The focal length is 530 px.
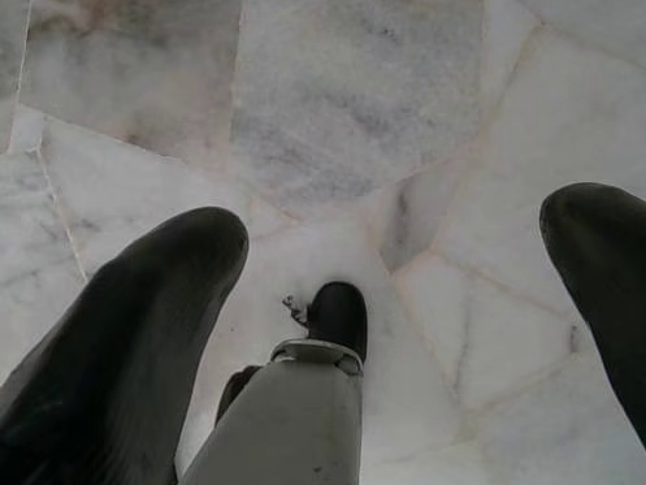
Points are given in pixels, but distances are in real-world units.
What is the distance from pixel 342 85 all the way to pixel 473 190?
8.40 inches

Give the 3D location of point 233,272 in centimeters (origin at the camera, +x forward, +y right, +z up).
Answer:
(9.7, -1.7, -0.5)

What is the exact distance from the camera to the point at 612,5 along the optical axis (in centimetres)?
63.2

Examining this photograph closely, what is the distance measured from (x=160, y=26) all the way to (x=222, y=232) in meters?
0.691

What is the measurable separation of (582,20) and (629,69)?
0.272ft

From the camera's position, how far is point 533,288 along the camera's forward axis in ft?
2.121

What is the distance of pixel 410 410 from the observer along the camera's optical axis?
665 mm

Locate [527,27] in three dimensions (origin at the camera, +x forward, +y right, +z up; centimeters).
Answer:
(64.2, 25.5, 26.8)

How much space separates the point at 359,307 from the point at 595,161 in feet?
1.113

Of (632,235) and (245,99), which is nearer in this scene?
(632,235)

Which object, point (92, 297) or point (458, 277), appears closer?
point (92, 297)

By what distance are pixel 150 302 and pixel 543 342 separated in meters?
0.655

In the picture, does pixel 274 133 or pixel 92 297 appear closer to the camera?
pixel 92 297

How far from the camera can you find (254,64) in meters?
0.678

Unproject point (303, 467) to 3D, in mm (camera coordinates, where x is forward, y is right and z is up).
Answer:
(190, -7, -80)

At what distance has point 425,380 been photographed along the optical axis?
0.662 metres

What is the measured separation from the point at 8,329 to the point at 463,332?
2.006ft

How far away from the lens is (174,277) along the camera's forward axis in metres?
0.078

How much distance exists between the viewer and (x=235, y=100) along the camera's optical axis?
0.681 metres

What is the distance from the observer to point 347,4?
664mm

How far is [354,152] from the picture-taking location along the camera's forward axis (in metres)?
0.666
